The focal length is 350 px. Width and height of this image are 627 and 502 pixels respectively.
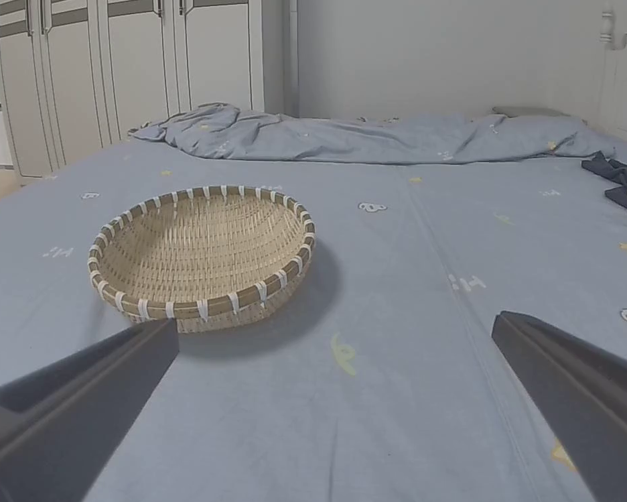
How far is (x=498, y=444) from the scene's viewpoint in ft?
0.846

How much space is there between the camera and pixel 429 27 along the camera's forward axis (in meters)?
1.515

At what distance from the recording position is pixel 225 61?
4.146ft

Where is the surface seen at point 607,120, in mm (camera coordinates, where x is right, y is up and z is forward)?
(1299, 492, 1142)

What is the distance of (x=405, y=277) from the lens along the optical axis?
0.461m

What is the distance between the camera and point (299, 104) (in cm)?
180.9

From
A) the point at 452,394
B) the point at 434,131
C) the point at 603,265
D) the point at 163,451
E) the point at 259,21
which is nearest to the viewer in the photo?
the point at 163,451

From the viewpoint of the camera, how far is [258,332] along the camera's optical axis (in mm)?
385

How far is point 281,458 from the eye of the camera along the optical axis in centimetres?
26.6

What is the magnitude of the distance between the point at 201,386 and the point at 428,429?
0.667ft

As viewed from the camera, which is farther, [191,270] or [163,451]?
[191,270]

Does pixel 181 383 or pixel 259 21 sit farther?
pixel 259 21

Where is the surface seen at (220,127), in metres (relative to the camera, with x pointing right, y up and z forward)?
(-0.298, 0.377, 1.021)

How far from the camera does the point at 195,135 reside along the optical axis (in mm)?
982

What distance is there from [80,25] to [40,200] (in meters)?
1.145

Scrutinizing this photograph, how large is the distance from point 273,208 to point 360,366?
10.56 inches

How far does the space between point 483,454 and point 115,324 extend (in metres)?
0.390

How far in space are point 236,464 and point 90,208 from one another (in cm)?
59.1

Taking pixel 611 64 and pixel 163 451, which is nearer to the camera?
pixel 163 451

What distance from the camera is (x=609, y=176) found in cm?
71.5

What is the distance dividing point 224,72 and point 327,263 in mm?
1159

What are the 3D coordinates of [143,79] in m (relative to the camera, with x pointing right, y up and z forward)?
(-0.775, 0.717, 1.321)

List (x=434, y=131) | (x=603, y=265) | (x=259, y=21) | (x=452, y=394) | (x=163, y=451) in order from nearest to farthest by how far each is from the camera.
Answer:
(x=163, y=451) < (x=452, y=394) < (x=603, y=265) < (x=434, y=131) < (x=259, y=21)
